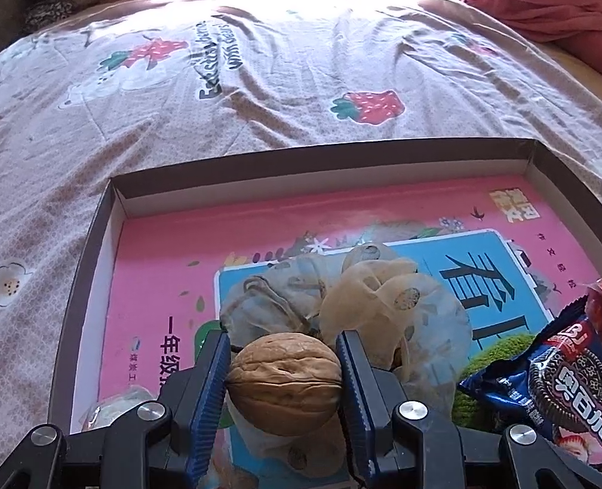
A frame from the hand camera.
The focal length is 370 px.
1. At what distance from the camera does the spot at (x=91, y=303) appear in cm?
15.5
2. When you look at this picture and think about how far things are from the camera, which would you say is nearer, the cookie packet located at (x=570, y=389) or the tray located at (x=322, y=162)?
cookie packet
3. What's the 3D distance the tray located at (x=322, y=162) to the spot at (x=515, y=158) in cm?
15.0
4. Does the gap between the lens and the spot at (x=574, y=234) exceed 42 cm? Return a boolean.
false
